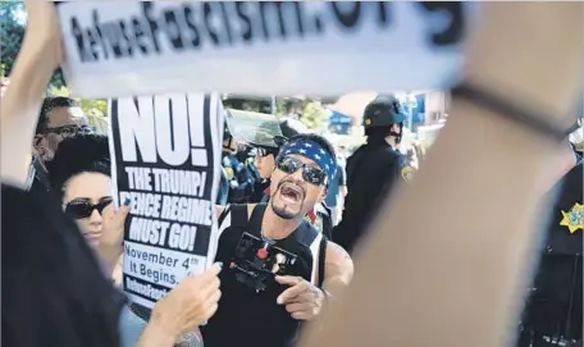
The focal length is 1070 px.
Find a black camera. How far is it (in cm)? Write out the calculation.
Pixel: (260, 261)
Opposite edges: (232, 260), (295, 263)
Size in pixels = sqrt((295 - 232)**2 + (263 - 260)**2) = 63 px
Actual size ~ 18.9 cm
Distance = focal length * actual size / size in pixels = 1070 * 18.9 / 63 = 321.0 cm
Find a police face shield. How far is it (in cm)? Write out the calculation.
Pixel: (255, 128)
Opposite edges: (226, 117), (283, 140)
Size in pixels = sqrt((283 - 226)**2 + (140 - 117)**2) = 61 px
Actual size ~ 18.6 cm
Distance = focal length * actual size / size in pixels = 1070 * 18.6 / 61 = 326.3 cm
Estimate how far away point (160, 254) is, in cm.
319.9
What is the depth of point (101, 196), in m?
3.425
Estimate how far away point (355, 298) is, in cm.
177.1
